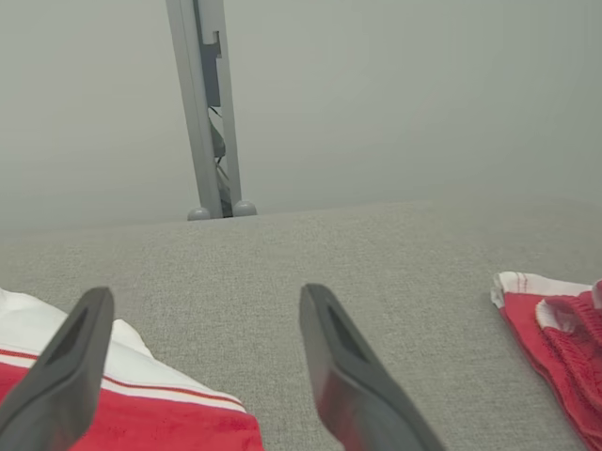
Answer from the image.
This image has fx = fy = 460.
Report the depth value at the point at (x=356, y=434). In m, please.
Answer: 0.075 metres
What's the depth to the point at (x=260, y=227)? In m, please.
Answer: 0.445 metres
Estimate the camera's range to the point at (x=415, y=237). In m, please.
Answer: 0.420 metres
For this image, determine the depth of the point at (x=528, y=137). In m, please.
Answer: 0.770 metres
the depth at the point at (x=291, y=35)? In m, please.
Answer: 0.656 metres
